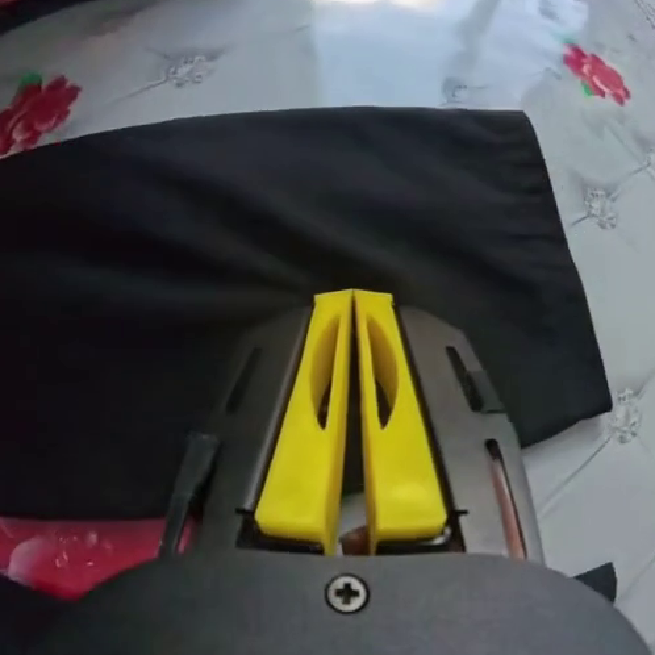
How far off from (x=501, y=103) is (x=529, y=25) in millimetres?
159

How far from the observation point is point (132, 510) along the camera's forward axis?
6.46 inches

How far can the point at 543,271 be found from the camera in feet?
0.68

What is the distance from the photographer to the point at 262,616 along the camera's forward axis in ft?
0.14

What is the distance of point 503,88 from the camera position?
242mm

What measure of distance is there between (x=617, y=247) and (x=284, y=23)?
1.051ft

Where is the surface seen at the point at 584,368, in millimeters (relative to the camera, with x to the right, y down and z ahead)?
(158, 27, 194)

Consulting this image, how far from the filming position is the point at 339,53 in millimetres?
237

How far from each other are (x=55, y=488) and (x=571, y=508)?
29.6cm

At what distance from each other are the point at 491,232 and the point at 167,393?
0.676 ft

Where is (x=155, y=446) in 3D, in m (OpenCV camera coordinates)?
(-0.087, 0.061, 0.171)

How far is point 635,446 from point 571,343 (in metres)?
0.09

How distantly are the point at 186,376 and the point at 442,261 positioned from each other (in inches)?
6.01

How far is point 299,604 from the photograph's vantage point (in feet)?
0.14

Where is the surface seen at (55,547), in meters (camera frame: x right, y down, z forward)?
(-0.154, 0.127, 0.156)

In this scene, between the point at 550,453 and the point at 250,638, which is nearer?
the point at 250,638

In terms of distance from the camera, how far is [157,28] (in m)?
0.24

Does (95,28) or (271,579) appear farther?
(95,28)

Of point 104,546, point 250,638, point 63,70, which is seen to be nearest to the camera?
point 250,638

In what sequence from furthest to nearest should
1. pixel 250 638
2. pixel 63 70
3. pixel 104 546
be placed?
pixel 63 70, pixel 104 546, pixel 250 638

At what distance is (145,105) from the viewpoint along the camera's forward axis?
21.9 centimetres

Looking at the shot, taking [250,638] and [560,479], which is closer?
[250,638]

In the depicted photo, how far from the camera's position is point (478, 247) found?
0.20 m
